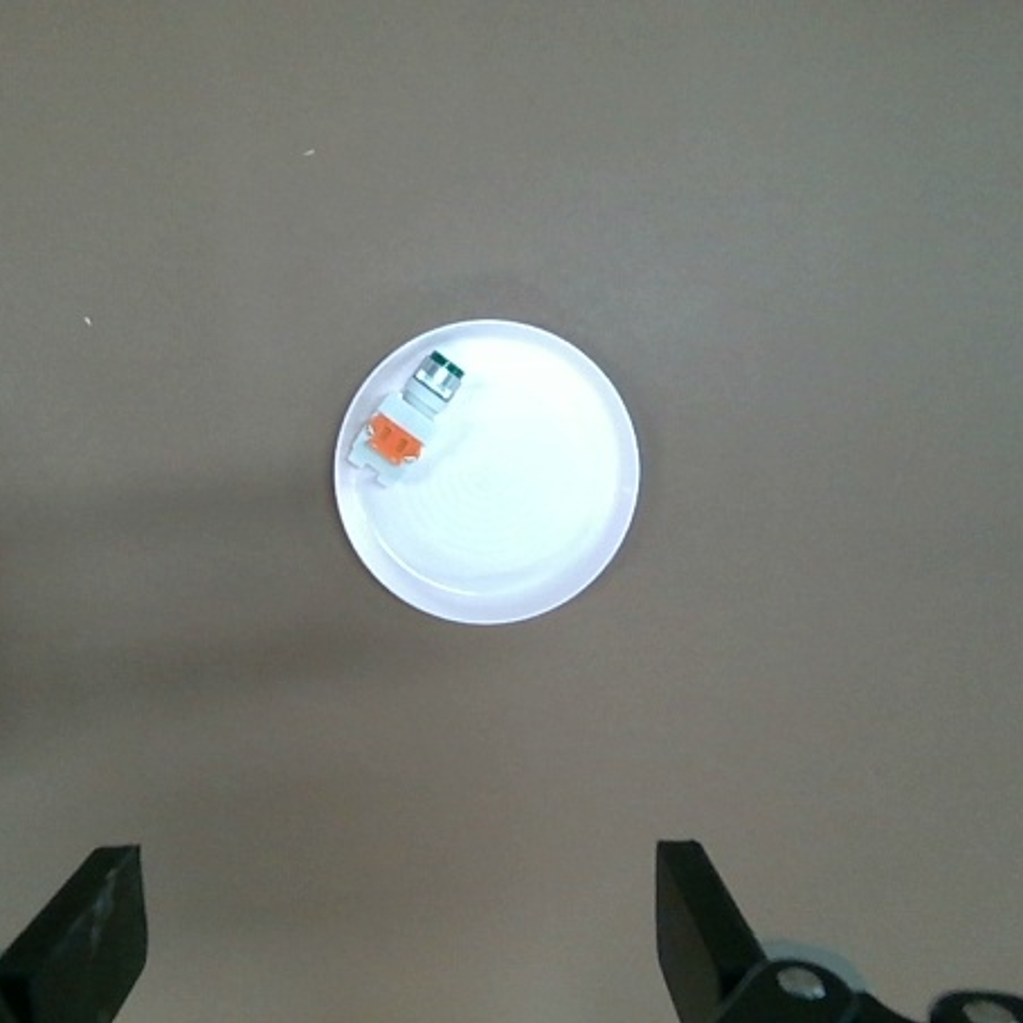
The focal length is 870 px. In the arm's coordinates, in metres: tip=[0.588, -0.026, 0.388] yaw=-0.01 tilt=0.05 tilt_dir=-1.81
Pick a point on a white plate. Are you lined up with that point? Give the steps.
White plate: pixel (513, 507)
Where the gripper would land: (440, 538)
Offset right in the image ≈ 0.046 m
Offset up in the image ≈ 0.019 m
Image right, in the arm's axes = (cos(yaw), sin(yaw)) = (cos(-0.01), sin(-0.01)) = (1.000, -0.010)
Image up, in the arm's axes = (-sin(yaw), cos(yaw)) = (0.010, 1.000)
Move = offset right * image right + offset up * image up = 0.046 * (1.000, -0.010) + 0.019 * (0.010, 1.000) = (0.046, 0.019) m
Goal = tip + move = (0.588, -0.026) + (0.046, 0.019) = (0.634, -0.007) m
Length of the move = sqrt(0.046^2 + 0.019^2) = 0.050 m
Lined up (within 0.02 m)? 0.050 >= 0.02, so no
